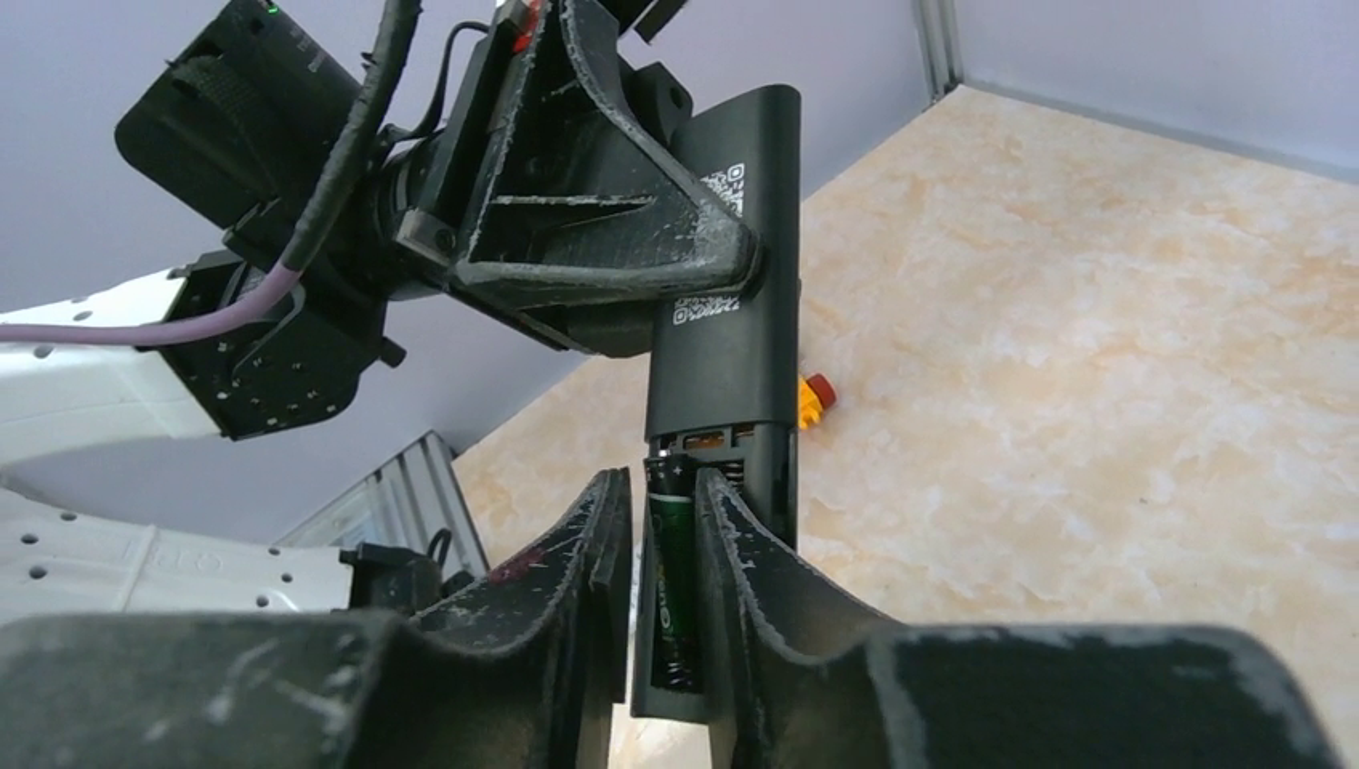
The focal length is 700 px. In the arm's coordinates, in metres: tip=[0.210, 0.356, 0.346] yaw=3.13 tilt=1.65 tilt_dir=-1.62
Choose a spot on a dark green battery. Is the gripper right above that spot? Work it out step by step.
Dark green battery: pixel (677, 672)
Going straight down, the gripper lands at: (661, 484)
Gap right in the image ≈ -0.005 m (measured parallel to the ground, though from here the point appears right of the landing spot)
Gap up in the image ≈ -0.031 m
Image right, in the arm's axes = (cos(yaw), sin(yaw)) = (cos(3.13), sin(3.13)) = (-1.000, 0.012)
Image up, in the arm's axes = (-sin(yaw), cos(yaw)) = (-0.012, -1.000)
Move = gap right · image right + gap up · image up = -0.005 · (-1.000, 0.012) + (-0.031) · (-0.012, -1.000) = (0.005, 0.031) m
New position = tip + move = (0.210, 0.356) + (0.005, 0.031) = (0.215, 0.387) m
Distance to move = √(0.005² + 0.031²) = 0.031 m
Lined up (within 0.02 m)? 0.031 ≥ 0.02, so no
